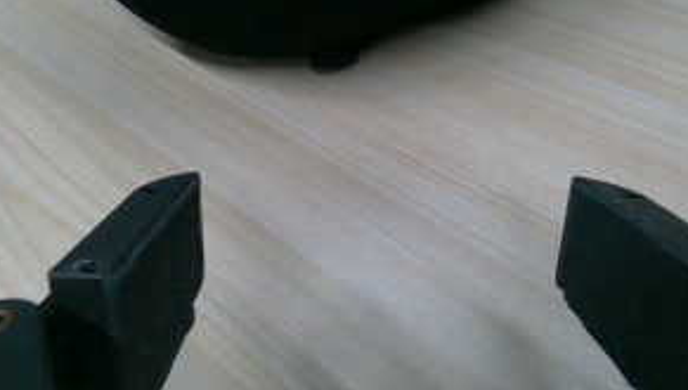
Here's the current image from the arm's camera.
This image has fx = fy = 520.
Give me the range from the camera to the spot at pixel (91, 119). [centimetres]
~16.7cm.
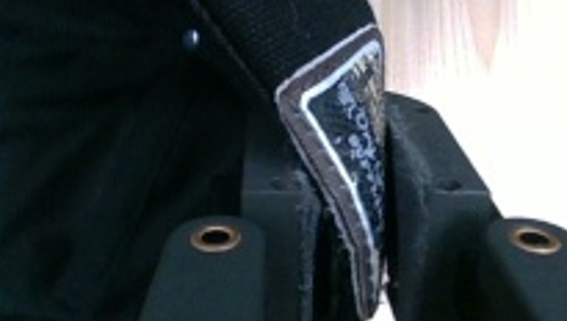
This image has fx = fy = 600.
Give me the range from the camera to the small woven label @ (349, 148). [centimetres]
~8.3cm.
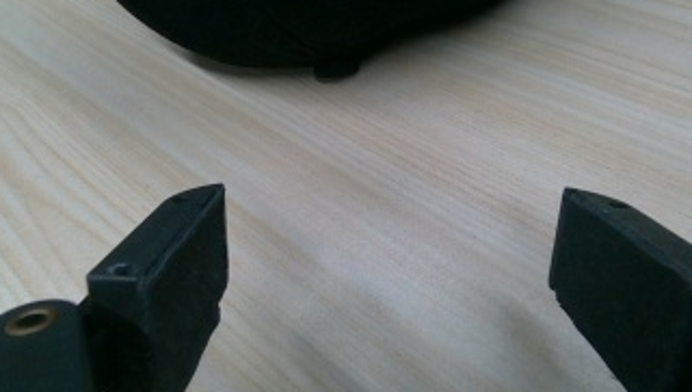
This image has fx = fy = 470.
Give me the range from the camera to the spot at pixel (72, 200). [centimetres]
~14.8cm.
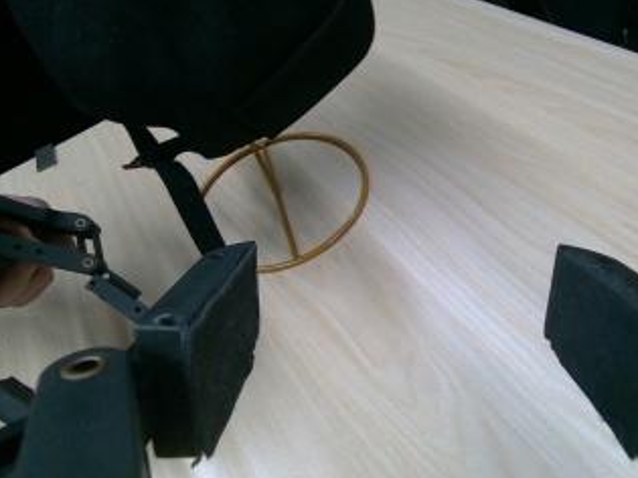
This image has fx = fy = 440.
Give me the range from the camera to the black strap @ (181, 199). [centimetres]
~27.3cm.
